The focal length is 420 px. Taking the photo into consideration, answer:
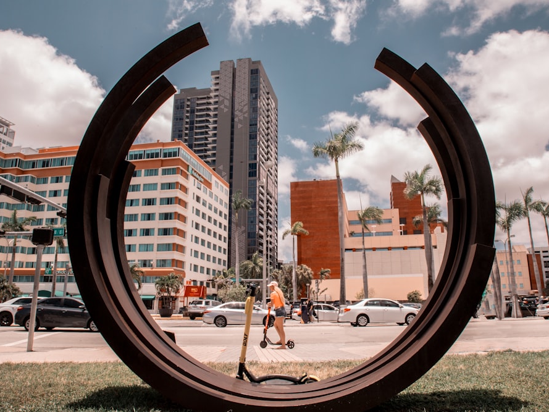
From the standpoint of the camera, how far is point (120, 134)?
5.69 m

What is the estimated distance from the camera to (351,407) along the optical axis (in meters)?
4.50

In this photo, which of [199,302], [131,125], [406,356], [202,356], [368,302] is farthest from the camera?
[199,302]

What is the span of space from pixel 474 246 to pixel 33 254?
8294 centimetres

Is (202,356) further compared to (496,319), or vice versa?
(496,319)

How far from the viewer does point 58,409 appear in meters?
4.72

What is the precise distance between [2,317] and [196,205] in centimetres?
5368

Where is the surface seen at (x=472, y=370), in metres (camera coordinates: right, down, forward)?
(3.49, 2.89, 7.28)

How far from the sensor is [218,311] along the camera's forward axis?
24.6 metres

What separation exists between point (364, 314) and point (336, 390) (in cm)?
1940

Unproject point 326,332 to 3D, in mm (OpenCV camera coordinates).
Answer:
(2461, 5898, 19497)

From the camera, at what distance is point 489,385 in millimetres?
5996

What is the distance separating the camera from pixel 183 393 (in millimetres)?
4726

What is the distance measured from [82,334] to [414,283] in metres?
57.6

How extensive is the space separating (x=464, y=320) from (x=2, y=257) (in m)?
82.9

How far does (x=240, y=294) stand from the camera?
45621 millimetres

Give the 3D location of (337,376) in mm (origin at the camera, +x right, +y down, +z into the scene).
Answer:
(786, 2125, 5191)

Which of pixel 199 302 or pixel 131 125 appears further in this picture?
pixel 199 302

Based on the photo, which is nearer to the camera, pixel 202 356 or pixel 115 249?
pixel 115 249

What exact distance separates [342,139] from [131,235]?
42637mm

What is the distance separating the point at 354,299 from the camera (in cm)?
6792

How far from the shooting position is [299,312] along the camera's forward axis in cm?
3552

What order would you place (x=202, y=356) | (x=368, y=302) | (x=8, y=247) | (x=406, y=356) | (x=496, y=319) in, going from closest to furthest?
(x=406, y=356), (x=202, y=356), (x=368, y=302), (x=496, y=319), (x=8, y=247)
